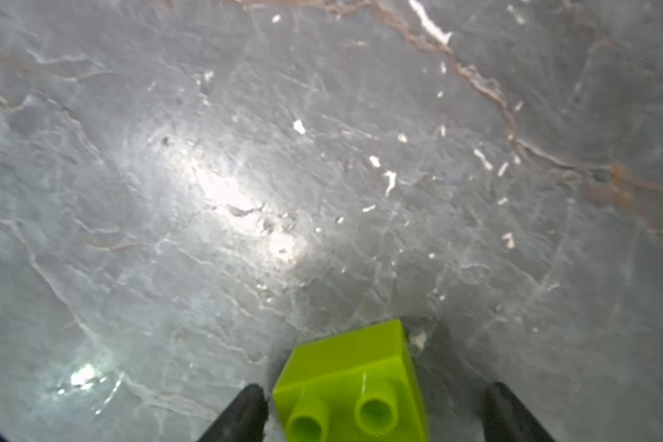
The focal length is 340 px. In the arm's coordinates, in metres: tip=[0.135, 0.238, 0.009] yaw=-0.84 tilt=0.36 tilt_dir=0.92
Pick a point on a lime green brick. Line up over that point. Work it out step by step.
Lime green brick: pixel (358, 419)
Where the gripper would land: (378, 394)
Gap right in the image ≈ -0.003 m
Gap up in the image ≈ 0.007 m (measured parallel to the ground, though from here the point appears below the landing spot)
Image right, in the arm's axes = (cos(yaw), sin(yaw)) = (cos(-0.84), sin(-0.84)) = (0.667, -0.745)
Image up, in the arm's axes = (-sin(yaw), cos(yaw)) = (0.745, 0.667)
Move = gap right · image right + gap up · image up = -0.003 · (0.667, -0.745) + 0.007 · (0.745, 0.667) = (0.003, 0.007) m
New position = tip + move = (0.135, 0.238) + (0.003, 0.007) = (0.138, 0.245) m
Distance to move = √(0.003² + 0.007²) = 0.008 m
Lined up before the move (within 0.02 m)? 0.008 < 0.02, so yes
